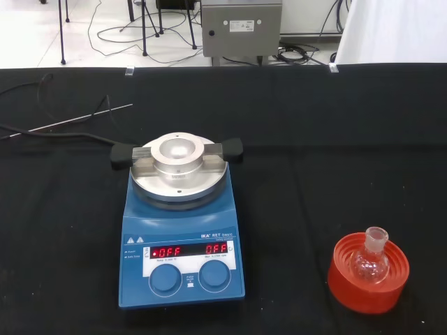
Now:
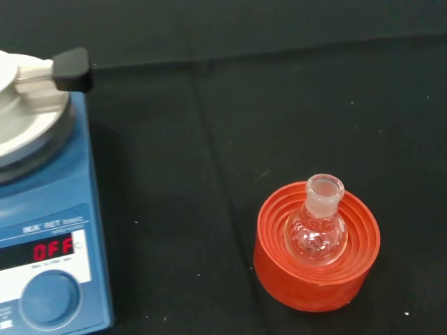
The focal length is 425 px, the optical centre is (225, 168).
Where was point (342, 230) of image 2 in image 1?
[386, 264]
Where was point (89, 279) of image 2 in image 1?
[235, 268]
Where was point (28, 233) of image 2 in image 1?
[204, 238]
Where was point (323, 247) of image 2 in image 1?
[373, 273]
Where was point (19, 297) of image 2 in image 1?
[198, 271]
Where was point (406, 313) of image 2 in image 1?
[423, 322]
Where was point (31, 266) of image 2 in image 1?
[204, 256]
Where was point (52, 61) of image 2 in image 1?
[221, 144]
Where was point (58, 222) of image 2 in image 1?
[219, 234]
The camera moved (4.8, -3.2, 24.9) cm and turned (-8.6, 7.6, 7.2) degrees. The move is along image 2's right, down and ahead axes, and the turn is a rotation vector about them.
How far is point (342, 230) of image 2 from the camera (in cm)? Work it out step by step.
Match in image 1: (386, 264)
Lens distortion: small
Without the rotation = (386, 264) rotated by (8.6, -7.6, -7.2) degrees = (328, 180)
Parallax in y = 180 - 230 = -50 px
Pixels from centre = 180 - 168 = 12 px
Depth = (focal length × move down - pixels from centre × move ahead) / parallax = (425 × (-3.2) - 12 × 24.9) / (-50) = (-1360 - 298.8) / (-50) = -1658.8 / (-50) = 33.2 cm
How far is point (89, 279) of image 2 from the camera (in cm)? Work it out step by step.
Match in image 1: (235, 268)
Lens distortion: small
Without the rotation = (235, 268) rotated by (8.6, -7.6, -7.2) degrees = (187, 204)
Parallax in x = 187 - 89 = 98 px
Pixels from centre = 187 - 225 = -38 px
Depth = (focal length × move right - pixels from centre × move ahead) / parallax = (425 × 4.8 - (-38) × 24.9) / 98 = (2040 - (-946.2)) / 98 = 2986.2 / 98 = 30.5 cm
